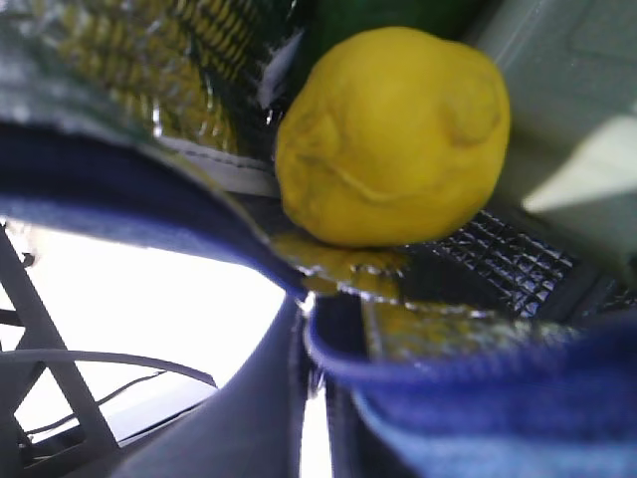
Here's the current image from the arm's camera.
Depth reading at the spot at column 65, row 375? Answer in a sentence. The estimated depth of the spot at column 65, row 375 from the camera is 401 mm.
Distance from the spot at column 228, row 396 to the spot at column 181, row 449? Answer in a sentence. The distance separating the spot at column 181, row 449 and the spot at column 228, row 396 is roughly 15 mm.
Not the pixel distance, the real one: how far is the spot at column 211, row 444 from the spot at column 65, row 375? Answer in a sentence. The vector from the spot at column 211, row 444 to the spot at column 65, row 375 has a length of 402 mm.
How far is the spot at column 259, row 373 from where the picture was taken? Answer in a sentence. From the lens, the spot at column 259, row 373 is about 81 mm away.
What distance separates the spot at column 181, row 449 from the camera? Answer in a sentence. The scene depth at the spot at column 181, row 449 is 61 mm.
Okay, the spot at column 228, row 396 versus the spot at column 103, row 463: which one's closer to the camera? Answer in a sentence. Of the spot at column 228, row 396 and the spot at column 103, row 463, the one in front from the camera's view is the spot at column 228, row 396.
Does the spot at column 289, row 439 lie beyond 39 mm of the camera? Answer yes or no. Yes.
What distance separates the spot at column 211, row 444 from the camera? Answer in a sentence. The z-distance from the camera to the spot at column 211, row 444 is 62 mm.
